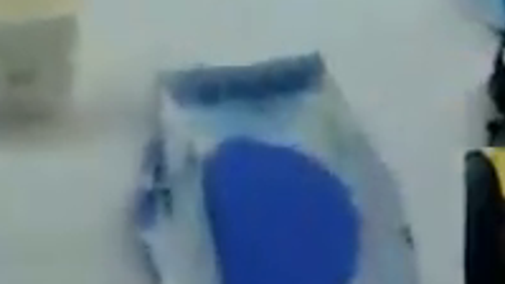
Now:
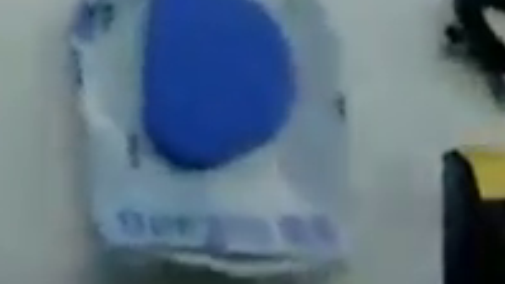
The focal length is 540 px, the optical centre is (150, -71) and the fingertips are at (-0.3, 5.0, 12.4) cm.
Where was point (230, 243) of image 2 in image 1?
out of view
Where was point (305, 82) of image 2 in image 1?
[370, 221]
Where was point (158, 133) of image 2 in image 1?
out of view
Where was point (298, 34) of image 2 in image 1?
[353, 175]
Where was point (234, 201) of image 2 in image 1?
out of view
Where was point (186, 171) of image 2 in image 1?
out of view
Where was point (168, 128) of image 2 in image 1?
out of view
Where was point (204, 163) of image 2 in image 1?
out of view
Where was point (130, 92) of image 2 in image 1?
[207, 273]
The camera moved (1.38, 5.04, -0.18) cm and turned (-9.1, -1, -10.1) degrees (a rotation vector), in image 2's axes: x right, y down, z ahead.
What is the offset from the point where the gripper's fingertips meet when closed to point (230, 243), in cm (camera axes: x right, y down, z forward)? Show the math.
Same point in image 1: out of view, so can't triangulate
Depth by eye ≈ 16.4 cm
Right of the camera ≈ 2.8 cm
Down from the camera ≈ 11.0 cm
From the fingertips = (right, down, depth) - fingertips = (2.8, 11.0, 16.4) - (-0.3, 5.0, 12.4) = (3.1, 6.0, 4.0) cm
Between the fingers? no
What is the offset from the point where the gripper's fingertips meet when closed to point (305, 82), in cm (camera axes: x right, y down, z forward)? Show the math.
Same point in image 1: (370, 221)
Lens distortion: too large to triangulate
Depth by eye ≈ 24.3 cm
Right of the camera ≈ 7.4 cm
Down from the camera ≈ 7.3 cm
From the fingertips = (right, down, depth) - fingertips = (7.4, 7.3, 24.3) - (-0.3, 5.0, 12.4) = (7.7, 2.3, 11.9) cm
Between the fingers? no
